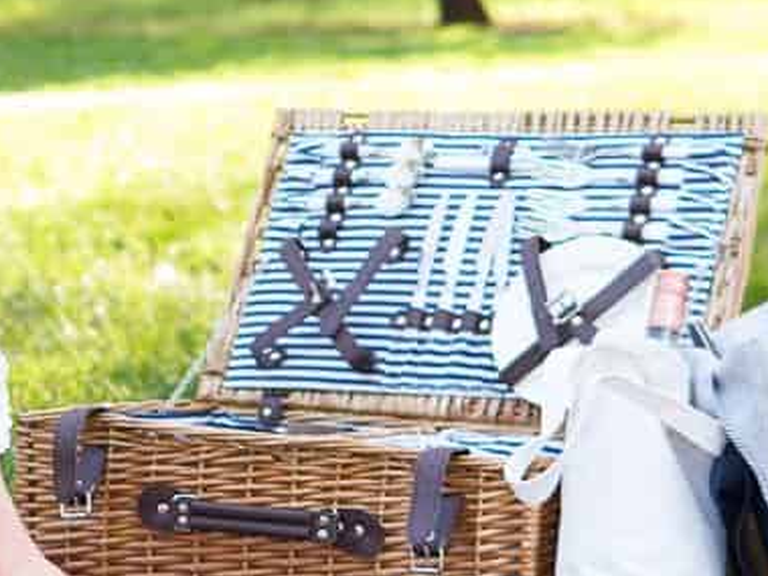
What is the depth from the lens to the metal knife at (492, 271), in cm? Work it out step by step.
Opposite edges: (509, 190), (476, 331)
Actual size parallel to the image plane ~ 22.1 cm
Size in pixels = sqrt((509 - 476)**2 + (331 - 190)**2) = 145 px
Focal length ~ 2810 px
Distance from the camera = focal length * actual size / size in pixels = 2810 * 22.1 / 145 = 428.3 cm
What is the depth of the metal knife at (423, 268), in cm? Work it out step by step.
Opposite edges: (440, 209), (406, 328)
Actual size parallel to the image plane ~ 19.1 cm
Size in pixels = sqrt((440 - 406)**2 + (328 - 209)**2) = 124 px
Distance from the camera = focal length * actual size / size in pixels = 2810 * 19.1 / 124 = 432.8 cm
